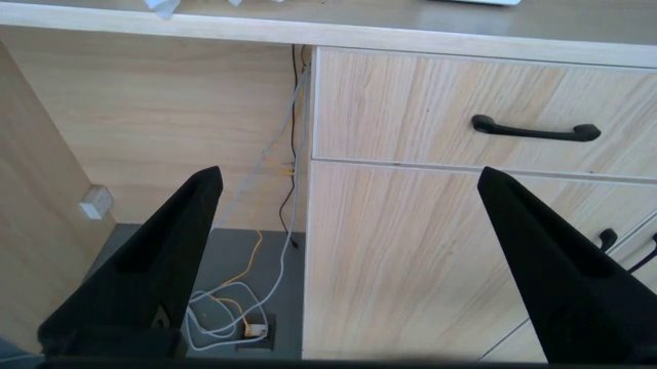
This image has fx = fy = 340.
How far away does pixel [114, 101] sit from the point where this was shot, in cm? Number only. 90
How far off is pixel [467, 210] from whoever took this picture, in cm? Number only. 44
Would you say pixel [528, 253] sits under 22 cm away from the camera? Yes
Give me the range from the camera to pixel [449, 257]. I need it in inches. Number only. 21
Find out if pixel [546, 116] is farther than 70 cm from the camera No
